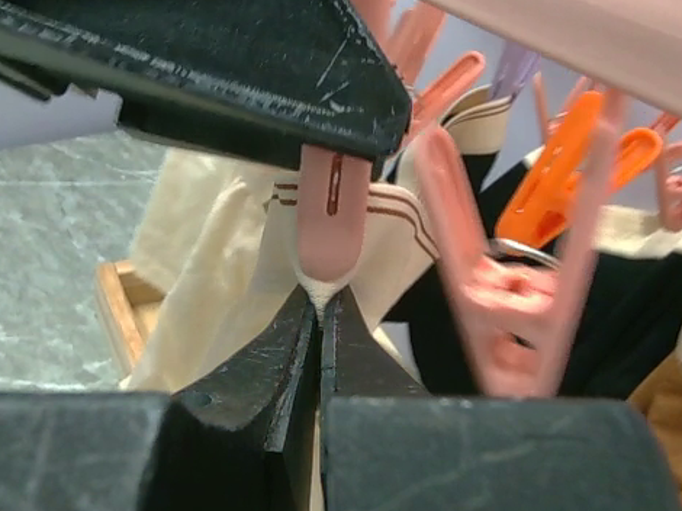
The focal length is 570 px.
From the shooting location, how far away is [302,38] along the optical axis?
9.7cm

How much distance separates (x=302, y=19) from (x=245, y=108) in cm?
1.9

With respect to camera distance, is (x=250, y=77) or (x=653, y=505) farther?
(x=250, y=77)

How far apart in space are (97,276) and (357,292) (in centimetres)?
43.9

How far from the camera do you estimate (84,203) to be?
0.66 m

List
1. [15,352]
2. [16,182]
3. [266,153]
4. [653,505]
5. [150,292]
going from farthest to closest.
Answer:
1. [16,182]
2. [150,292]
3. [15,352]
4. [266,153]
5. [653,505]

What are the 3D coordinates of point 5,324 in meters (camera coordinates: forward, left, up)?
(0.512, 0.301, -0.061)

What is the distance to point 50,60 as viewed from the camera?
91 millimetres

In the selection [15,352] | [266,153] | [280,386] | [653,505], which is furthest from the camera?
[15,352]

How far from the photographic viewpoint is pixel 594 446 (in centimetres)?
3.2

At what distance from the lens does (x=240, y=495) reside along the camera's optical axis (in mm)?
55

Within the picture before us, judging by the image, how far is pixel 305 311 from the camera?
0.12 m

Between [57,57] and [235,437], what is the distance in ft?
0.24

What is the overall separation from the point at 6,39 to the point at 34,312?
509mm

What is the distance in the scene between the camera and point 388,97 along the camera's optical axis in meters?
0.10

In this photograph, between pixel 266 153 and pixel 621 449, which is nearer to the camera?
pixel 621 449

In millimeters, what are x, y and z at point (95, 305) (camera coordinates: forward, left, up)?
(546, 235, -47)

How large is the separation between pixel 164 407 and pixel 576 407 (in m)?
0.03

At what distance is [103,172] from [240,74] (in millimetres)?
686

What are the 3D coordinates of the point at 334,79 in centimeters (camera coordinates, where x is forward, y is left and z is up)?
(9.9, 0.1, 3.1)

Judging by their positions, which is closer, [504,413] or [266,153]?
[504,413]

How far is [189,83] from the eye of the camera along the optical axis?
0.310 ft

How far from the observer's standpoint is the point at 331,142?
101 mm
